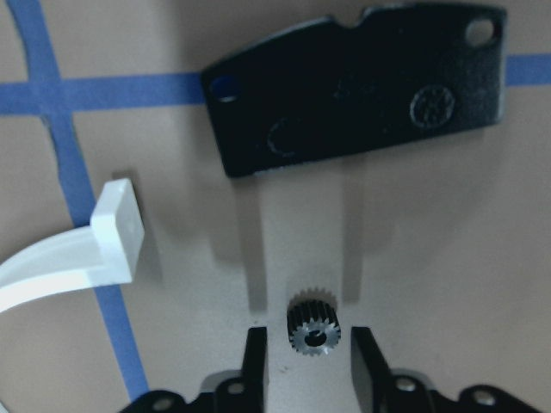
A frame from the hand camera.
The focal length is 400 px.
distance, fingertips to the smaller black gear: 0.5 inches
